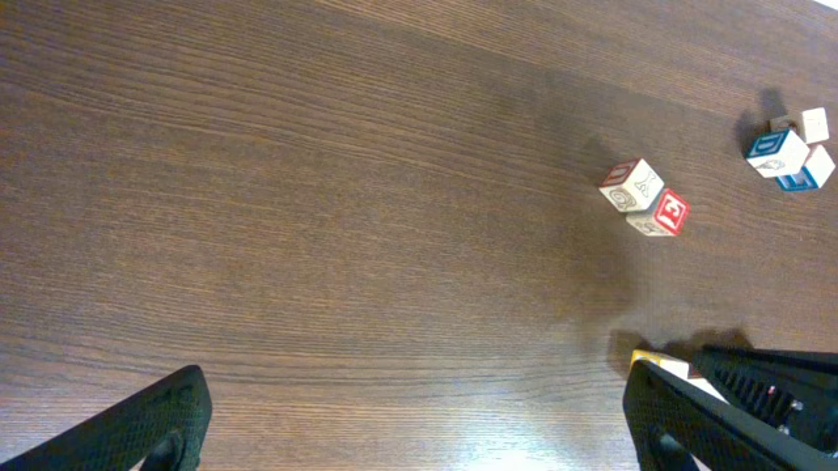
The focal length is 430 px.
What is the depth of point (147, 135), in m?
0.27
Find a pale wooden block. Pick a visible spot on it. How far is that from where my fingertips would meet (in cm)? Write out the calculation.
Where the fingertips would meet: at (415, 387), depth ~ 9.5 cm
Pale wooden block: at (633, 183), depth ~ 33.6 cm
Ahead = object depth - fingertip depth = 33.6 - 9.5 = 24.1 cm
Right of the fingertips ~ 17.0 cm
Down from the fingertips ~ -7.6 cm
Distance = sqrt(ahead**2 + right**2 + down**2) = sqrt(24.1**2 + 17.0**2 + (-7.6)**2) = 30.5 cm
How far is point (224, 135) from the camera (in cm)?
28.0
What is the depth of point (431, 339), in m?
0.32
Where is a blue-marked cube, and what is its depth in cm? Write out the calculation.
Location: (778, 152)
Opposite edges: (774, 132), (781, 175)
Apparent span = sqrt((781 - 774)**2 + (175 - 132)**2) = 44 px
True span ~ 4.1 cm
Distance from the camera = focal length * true span / apparent span = 430 * 4.1 / 44 = 40.1 cm
